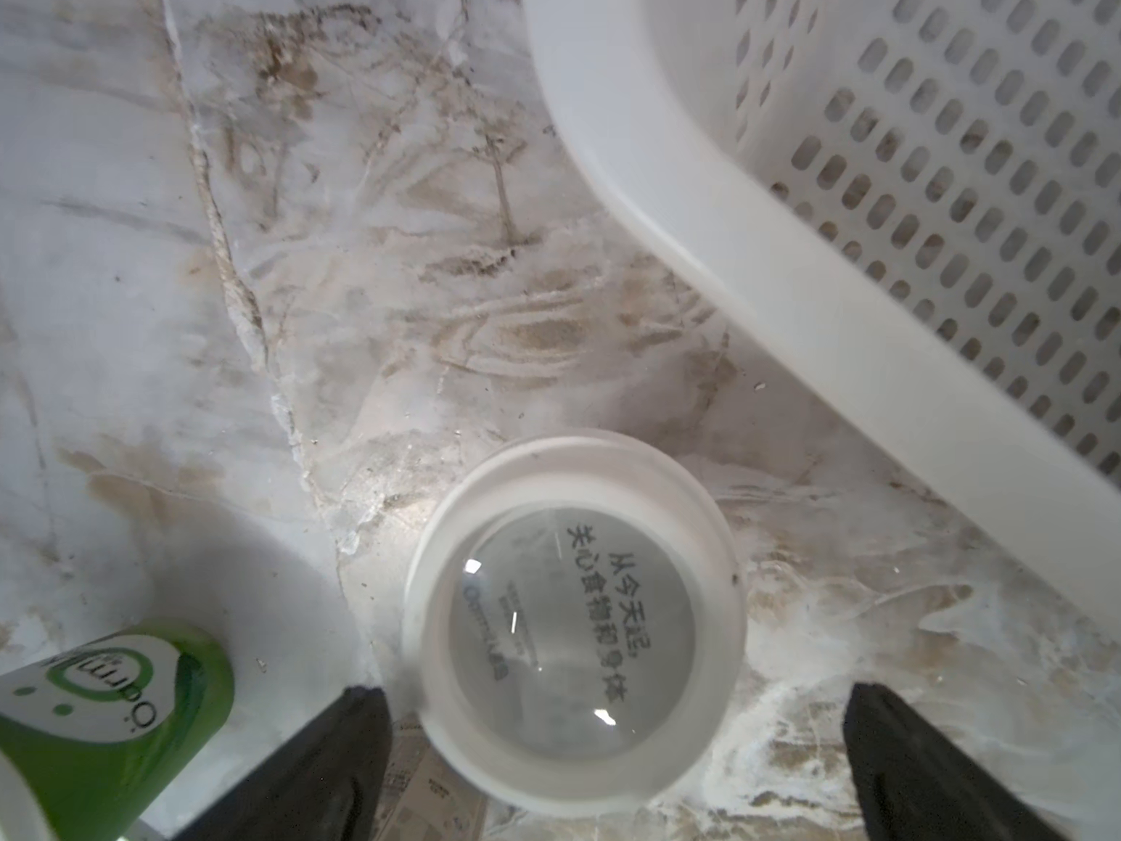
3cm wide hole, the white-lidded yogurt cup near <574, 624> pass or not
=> no
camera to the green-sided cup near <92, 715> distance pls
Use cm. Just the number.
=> 13.5
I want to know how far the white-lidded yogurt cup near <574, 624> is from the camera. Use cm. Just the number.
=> 10.4
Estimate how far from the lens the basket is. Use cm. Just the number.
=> 5.9
